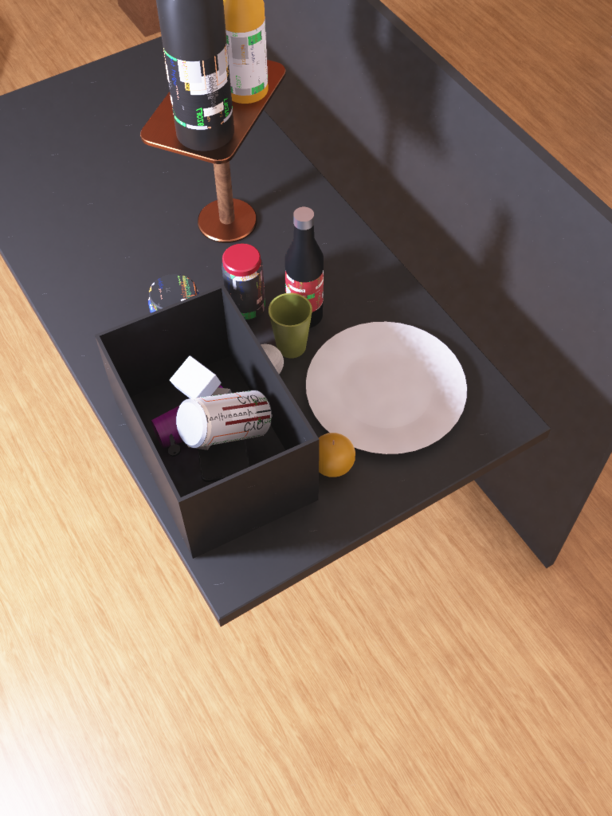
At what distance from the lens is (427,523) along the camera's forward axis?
2152 millimetres

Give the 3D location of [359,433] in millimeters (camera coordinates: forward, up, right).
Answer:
(1428, -38, 81)

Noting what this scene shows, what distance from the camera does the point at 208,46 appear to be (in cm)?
126.0

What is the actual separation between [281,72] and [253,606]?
0.830 meters

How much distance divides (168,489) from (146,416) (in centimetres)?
24.3

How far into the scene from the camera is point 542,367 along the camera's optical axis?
1725 mm

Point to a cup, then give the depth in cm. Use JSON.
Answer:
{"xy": [290, 314], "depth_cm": 150.4}

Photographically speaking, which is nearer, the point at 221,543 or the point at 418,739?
the point at 221,543

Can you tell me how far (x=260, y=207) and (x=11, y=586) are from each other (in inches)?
39.84

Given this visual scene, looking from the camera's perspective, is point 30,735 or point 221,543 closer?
point 221,543

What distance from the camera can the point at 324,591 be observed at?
6.769 feet

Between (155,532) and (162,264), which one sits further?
(155,532)

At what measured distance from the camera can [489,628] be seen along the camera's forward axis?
201.6 cm

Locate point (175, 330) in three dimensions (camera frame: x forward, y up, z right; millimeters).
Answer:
(1403, 115, -194)

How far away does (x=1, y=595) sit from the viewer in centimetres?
206.2

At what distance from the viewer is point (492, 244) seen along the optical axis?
5.516 ft

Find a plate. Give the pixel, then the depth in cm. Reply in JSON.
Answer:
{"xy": [386, 387], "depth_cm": 148.2}

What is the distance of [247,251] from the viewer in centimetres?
148.0

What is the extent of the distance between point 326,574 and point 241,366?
769mm
